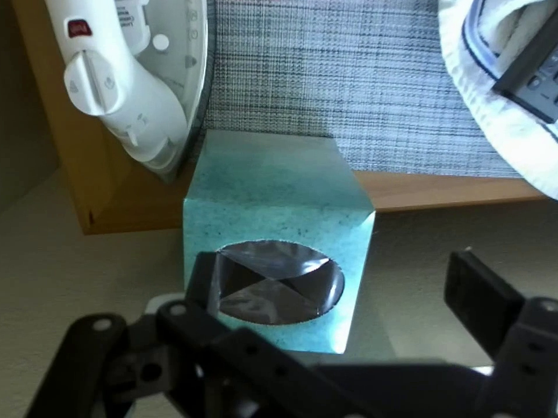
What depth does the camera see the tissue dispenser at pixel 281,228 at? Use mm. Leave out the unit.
245

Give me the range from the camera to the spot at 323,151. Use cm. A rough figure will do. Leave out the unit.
32

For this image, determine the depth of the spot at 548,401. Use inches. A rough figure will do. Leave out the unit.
3

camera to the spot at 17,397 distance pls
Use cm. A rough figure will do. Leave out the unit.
32

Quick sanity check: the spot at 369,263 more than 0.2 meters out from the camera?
yes

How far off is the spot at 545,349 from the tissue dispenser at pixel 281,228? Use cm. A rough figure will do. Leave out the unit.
16

